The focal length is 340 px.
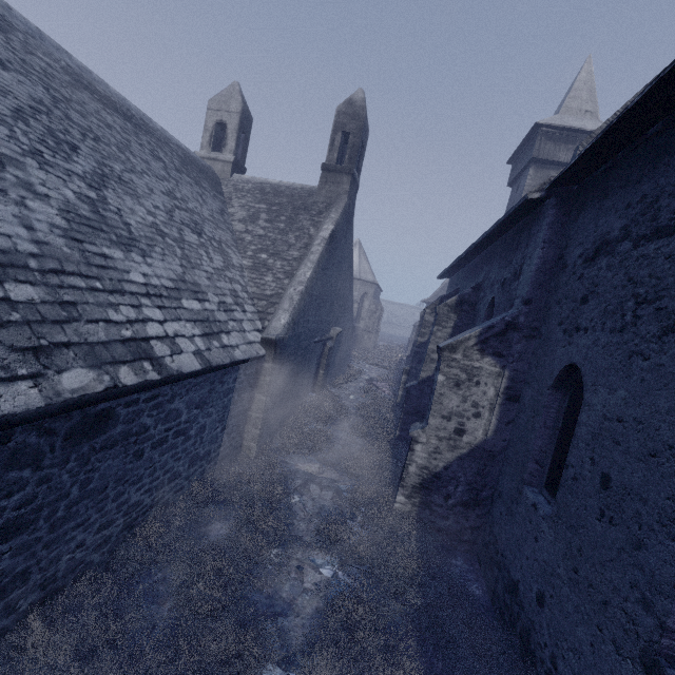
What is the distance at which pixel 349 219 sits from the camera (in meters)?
14.5

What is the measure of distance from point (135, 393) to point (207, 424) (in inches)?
88.3

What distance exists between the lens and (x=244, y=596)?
4758 mm

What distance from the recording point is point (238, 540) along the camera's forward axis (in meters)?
5.56

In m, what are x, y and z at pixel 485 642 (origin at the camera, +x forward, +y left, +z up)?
(4.51, -1.98, -4.08)

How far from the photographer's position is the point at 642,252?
393 cm

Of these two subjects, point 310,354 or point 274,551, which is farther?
point 310,354

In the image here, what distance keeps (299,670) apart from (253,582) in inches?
52.4

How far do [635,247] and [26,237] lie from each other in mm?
7300

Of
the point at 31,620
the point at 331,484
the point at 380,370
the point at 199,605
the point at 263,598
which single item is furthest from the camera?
the point at 380,370

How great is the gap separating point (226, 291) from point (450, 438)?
240 inches

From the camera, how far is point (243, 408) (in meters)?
8.03

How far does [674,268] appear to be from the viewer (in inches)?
134

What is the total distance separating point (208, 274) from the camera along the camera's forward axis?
7.91 m

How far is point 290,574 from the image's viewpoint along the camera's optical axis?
17.4 ft

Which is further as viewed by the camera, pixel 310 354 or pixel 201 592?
pixel 310 354

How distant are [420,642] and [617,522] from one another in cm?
300

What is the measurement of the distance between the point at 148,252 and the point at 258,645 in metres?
6.17

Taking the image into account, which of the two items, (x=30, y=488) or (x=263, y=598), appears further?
(x=263, y=598)

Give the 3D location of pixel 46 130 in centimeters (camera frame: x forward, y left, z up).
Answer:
(568, 489, 349)

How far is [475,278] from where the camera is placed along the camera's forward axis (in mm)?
11742

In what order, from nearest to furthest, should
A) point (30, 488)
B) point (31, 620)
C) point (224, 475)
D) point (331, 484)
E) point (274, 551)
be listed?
point (30, 488) < point (31, 620) < point (274, 551) < point (224, 475) < point (331, 484)

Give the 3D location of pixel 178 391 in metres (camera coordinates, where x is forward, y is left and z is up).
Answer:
(5.36, 2.52, -0.86)
